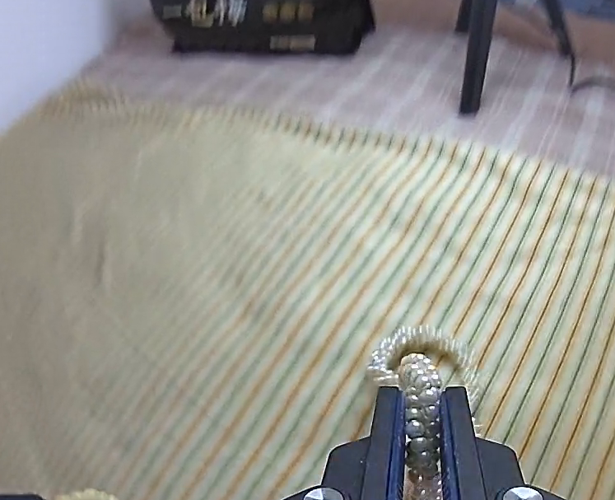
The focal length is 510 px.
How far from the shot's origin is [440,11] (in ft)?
1.57

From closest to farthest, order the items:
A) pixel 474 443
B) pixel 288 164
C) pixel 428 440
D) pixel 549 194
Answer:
pixel 474 443, pixel 428 440, pixel 549 194, pixel 288 164

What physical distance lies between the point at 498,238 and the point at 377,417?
0.20 m

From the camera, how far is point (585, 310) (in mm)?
228

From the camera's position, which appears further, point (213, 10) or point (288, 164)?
point (213, 10)

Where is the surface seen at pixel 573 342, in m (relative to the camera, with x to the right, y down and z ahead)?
(0.128, 0.045, 0.219)

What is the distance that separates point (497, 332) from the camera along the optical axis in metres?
0.23

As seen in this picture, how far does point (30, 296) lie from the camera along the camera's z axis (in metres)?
0.34

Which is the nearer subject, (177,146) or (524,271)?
(524,271)

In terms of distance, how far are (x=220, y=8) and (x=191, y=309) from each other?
0.33m

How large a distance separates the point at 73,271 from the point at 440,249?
0.25m

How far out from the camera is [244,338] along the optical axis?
0.27m

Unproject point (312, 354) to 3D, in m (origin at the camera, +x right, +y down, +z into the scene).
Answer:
(0.002, 0.053, 0.254)

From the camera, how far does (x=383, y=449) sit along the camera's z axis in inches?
3.54

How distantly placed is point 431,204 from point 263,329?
4.87 inches

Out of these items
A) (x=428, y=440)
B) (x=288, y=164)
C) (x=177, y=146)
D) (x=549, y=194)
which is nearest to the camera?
(x=428, y=440)

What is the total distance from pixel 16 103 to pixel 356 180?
461mm

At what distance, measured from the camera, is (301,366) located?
0.25 metres

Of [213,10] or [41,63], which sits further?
[41,63]

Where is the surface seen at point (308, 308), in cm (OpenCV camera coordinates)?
(0.0, 3.1, 27.2)

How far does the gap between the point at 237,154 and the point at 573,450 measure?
0.30m

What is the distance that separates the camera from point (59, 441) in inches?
10.21

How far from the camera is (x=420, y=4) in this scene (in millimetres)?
497
